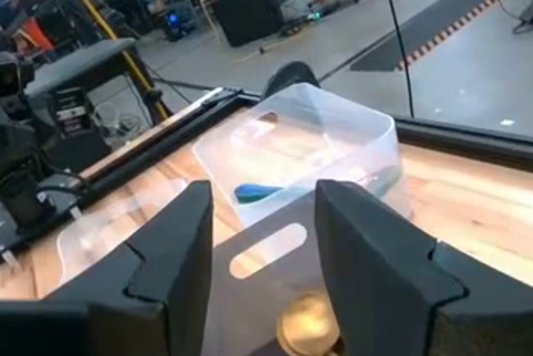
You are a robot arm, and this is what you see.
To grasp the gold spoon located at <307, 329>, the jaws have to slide right.
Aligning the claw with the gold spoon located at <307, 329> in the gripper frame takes 0.044 meters to the right and 0.190 meters down.
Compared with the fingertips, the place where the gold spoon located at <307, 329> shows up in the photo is lower.
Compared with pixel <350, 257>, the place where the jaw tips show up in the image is higher.
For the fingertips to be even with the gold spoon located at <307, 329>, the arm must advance 0.156 meters.
